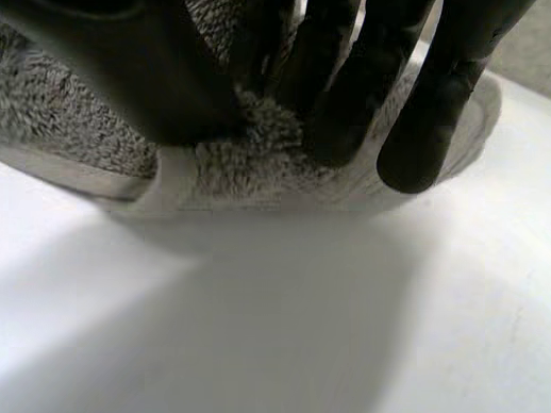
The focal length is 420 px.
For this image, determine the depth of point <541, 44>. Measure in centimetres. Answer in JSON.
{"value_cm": 56.4}

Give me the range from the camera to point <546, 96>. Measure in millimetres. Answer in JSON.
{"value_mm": 580}

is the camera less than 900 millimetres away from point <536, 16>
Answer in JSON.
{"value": true}

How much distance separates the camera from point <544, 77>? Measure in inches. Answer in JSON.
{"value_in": 22.7}

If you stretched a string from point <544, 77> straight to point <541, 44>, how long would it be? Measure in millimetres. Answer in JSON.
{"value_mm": 45}

